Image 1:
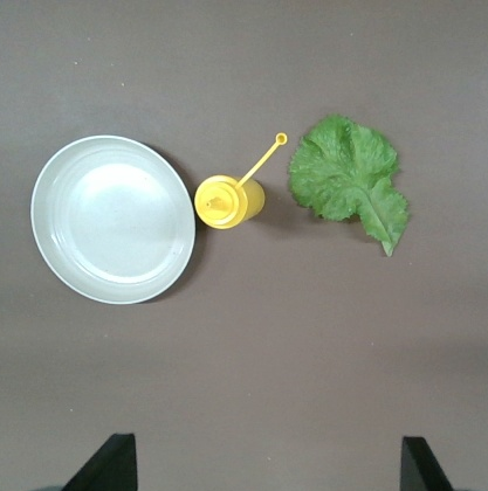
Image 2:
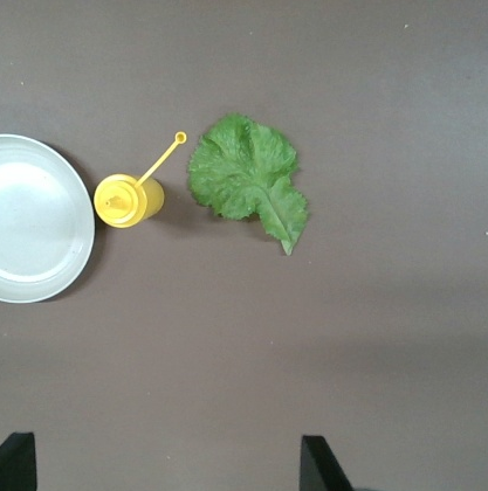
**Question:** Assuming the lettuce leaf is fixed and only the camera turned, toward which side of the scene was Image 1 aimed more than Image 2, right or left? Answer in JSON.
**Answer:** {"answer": "left"}

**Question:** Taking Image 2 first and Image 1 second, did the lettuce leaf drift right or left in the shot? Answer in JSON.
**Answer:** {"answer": "right"}

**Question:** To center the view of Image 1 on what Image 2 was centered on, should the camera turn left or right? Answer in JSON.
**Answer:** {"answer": "right"}

